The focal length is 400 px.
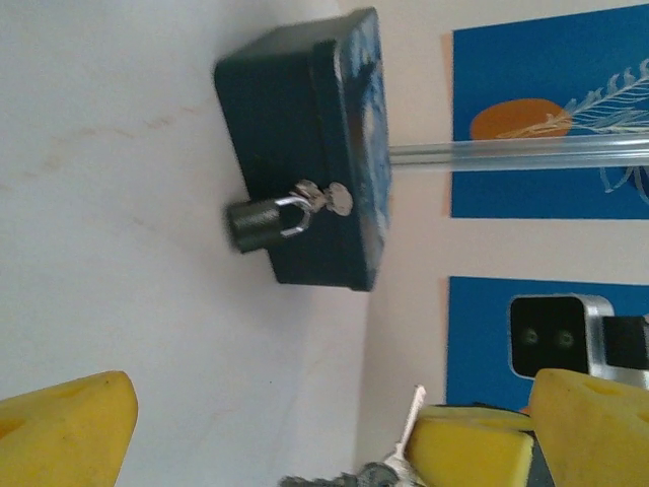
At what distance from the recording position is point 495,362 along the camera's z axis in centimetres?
62.9

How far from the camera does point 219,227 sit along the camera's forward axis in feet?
0.770

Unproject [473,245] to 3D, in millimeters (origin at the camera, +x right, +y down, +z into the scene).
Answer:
(261, 7, 704)

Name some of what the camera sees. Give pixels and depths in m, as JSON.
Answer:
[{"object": "silvery clasp", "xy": [325, 198], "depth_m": 0.250}, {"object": "dark box", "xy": [304, 142], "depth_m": 0.232}, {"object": "padlock", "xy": [260, 223], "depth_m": 0.240}]

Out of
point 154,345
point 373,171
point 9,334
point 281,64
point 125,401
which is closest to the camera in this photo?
point 125,401

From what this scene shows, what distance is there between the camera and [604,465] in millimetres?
71

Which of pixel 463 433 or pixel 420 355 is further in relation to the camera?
pixel 420 355

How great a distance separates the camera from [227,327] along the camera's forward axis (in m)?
0.245

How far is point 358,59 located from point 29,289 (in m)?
0.206

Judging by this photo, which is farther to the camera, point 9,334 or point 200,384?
point 200,384

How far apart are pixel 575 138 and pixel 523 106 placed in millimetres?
131

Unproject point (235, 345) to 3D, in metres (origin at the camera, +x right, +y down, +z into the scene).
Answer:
(-0.057, 0.067, 0.254)

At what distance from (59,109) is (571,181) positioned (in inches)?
30.26

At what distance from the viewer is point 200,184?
0.708 feet

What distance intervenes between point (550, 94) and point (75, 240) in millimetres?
675

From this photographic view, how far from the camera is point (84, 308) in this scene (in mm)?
148

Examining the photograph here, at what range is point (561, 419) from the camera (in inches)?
3.26

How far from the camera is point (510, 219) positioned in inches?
27.64
